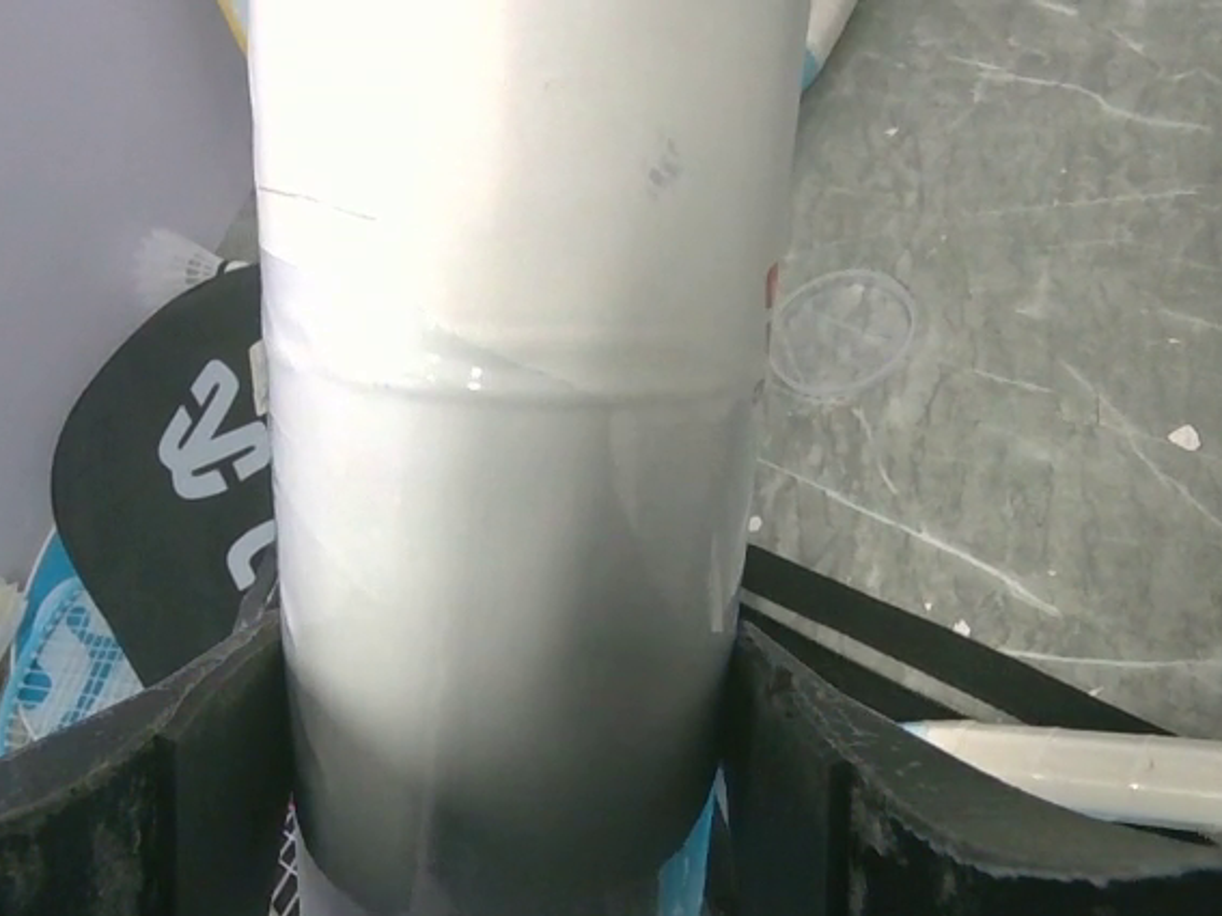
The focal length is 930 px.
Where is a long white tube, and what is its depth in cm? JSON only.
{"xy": [526, 149], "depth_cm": 8.8}
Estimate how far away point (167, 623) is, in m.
0.50
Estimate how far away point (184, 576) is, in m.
0.51
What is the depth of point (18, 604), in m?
0.58
